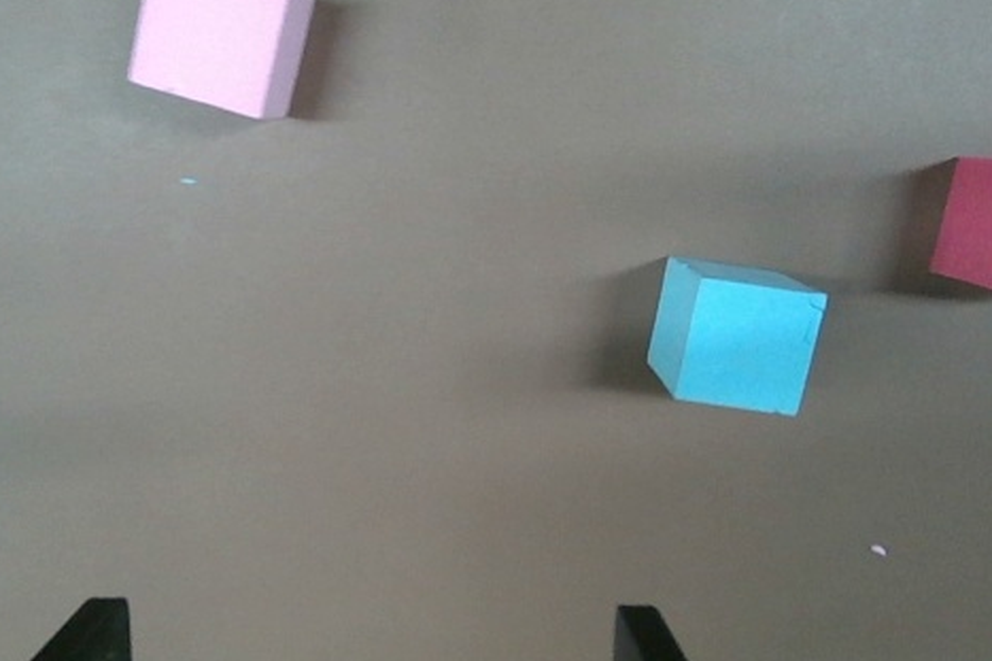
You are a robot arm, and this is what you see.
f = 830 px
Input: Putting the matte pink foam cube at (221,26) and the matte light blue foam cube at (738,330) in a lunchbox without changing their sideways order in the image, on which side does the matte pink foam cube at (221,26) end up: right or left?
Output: left
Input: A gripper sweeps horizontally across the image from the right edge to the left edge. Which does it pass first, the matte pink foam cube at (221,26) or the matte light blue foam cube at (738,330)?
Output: the matte light blue foam cube
